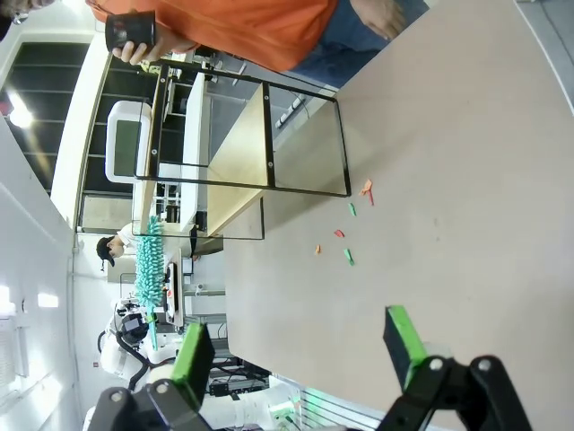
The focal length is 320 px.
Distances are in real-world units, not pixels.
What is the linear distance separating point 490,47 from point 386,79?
7.93 inches

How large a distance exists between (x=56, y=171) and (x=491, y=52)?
623.5 cm

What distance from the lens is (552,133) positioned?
24.3cm

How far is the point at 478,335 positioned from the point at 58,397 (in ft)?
16.531

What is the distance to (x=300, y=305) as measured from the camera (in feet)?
2.324

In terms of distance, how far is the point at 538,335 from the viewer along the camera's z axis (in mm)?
249

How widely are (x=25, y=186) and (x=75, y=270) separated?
8.604 feet

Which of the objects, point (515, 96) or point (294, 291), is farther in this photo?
point (294, 291)

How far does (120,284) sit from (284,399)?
5156 mm

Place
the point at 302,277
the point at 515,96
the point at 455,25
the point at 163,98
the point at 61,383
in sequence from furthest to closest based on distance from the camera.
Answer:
the point at 61,383 → the point at 302,277 → the point at 163,98 → the point at 455,25 → the point at 515,96

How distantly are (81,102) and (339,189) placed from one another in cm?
646.8

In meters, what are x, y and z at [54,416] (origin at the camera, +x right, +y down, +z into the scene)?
(-3.052, 2.536, 2.829)

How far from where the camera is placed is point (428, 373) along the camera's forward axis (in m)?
0.088

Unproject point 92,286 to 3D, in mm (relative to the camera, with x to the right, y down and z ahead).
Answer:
(-3468, 1153, 4924)

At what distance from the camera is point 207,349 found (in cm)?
13.9

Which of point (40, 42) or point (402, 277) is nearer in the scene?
point (402, 277)

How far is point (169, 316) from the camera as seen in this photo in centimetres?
234.3

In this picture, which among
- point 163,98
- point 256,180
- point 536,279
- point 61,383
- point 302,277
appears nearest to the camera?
point 536,279

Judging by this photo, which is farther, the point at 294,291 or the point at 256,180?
the point at 294,291

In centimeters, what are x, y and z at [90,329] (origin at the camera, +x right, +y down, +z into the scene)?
(-351.1, 190.1, 474.9)

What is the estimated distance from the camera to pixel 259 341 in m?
0.913

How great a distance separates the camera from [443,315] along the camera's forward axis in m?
0.372

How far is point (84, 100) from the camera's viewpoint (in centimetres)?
509.2
